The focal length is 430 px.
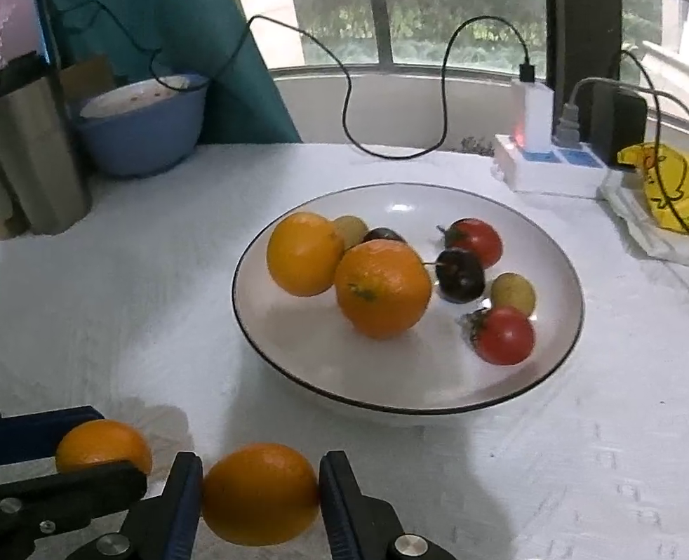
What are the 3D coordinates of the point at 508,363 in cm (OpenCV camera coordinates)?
(7.4, 3.4, 18.0)

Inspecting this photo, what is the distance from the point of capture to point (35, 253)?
31.1 cm

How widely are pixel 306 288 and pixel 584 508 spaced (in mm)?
167

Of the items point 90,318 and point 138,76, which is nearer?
point 90,318

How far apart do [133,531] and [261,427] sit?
107 mm

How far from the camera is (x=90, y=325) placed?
233 millimetres

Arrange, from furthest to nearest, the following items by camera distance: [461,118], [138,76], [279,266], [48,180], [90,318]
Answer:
1. [461,118]
2. [138,76]
3. [48,180]
4. [90,318]
5. [279,266]

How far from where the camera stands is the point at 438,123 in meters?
1.717

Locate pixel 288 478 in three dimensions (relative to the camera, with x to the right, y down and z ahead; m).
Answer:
(-0.014, 0.054, 0.107)

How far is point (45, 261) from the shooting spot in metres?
0.298

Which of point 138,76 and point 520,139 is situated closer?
point 520,139

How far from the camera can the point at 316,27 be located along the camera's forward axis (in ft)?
5.673

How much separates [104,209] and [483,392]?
1.176 ft

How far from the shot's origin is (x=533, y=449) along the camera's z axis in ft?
0.524

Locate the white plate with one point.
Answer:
(563,340)

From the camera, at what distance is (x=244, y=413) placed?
182 millimetres

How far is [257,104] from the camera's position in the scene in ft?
1.337

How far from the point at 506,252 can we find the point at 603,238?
104 millimetres
